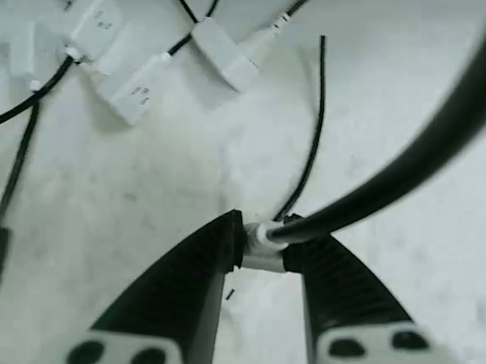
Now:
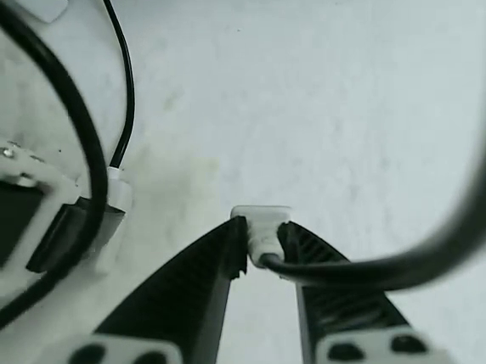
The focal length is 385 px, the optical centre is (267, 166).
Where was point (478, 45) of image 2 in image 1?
out of view
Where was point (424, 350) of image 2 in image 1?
on the gripper
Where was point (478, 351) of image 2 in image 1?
out of view
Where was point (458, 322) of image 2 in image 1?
out of view
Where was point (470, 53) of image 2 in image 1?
out of view
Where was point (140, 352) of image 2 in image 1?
on the gripper
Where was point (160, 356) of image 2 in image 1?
on the gripper
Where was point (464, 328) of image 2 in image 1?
out of view
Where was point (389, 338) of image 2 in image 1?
on the gripper
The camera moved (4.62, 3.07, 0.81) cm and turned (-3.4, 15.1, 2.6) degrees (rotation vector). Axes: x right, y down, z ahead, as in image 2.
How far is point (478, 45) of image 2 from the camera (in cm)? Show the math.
Match in image 1: out of view, so can't triangulate
Depth ~ 26.7 cm
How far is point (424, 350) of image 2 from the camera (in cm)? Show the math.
Match in image 1: it moves with the camera, so can't triangulate
Depth ~ 7.5 cm
